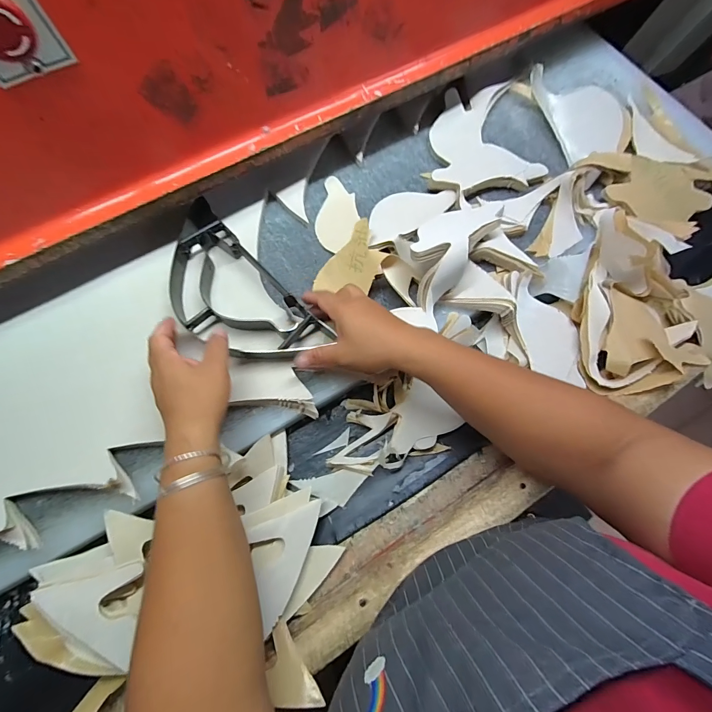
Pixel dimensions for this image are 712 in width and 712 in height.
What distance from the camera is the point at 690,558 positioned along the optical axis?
0.207 m

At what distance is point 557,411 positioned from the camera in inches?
12.45

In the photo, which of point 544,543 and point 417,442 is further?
point 417,442

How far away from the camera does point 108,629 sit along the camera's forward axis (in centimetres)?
32.5

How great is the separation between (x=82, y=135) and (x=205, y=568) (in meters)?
0.401

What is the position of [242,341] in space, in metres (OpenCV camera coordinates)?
(-0.138, -0.017, 0.435)

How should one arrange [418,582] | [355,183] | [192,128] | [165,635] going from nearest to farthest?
[165,635] < [418,582] < [192,128] < [355,183]

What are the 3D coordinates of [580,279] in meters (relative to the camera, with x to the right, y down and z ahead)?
(0.290, -0.099, 0.463)

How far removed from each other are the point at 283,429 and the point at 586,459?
12.18 inches

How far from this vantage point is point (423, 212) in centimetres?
50.5

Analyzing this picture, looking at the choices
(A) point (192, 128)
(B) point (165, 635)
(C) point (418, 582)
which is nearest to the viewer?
(B) point (165, 635)

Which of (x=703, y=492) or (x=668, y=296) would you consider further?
(x=668, y=296)

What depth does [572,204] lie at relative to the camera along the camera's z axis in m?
0.493

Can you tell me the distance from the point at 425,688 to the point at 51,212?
0.517 m

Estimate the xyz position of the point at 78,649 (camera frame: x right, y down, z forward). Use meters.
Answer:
(-0.246, 0.261, 0.318)

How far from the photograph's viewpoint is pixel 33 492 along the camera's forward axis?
386mm

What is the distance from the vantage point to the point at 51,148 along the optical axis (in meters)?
0.331

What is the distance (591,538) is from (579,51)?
29.88 inches

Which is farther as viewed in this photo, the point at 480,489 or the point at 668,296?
the point at 668,296

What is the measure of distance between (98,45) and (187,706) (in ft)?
1.613

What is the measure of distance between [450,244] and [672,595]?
34.0 cm

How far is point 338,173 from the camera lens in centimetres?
52.6

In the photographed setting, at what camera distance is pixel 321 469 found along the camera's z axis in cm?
43.3
